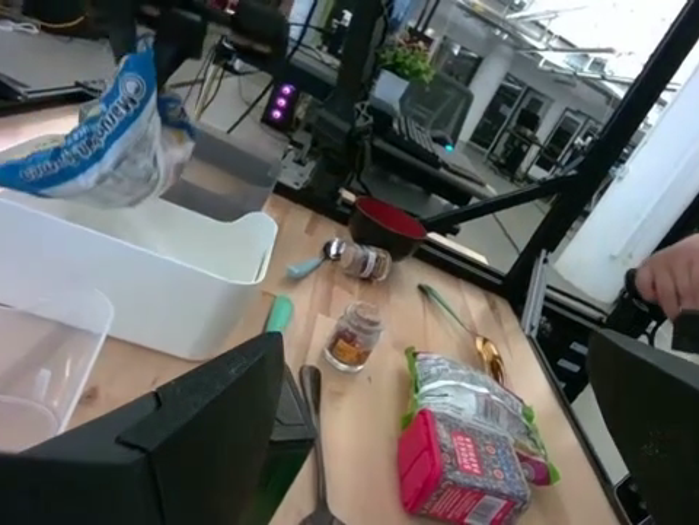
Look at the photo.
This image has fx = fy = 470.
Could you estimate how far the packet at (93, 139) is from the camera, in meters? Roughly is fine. 0.31 meters
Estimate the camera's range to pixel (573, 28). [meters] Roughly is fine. 3.47 meters
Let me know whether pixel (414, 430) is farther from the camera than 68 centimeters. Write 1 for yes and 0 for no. 0
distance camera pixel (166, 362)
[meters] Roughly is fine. 0.36 meters
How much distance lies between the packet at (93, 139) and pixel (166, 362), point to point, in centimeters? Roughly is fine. 16 centimeters
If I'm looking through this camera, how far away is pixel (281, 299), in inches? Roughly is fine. 19 inches
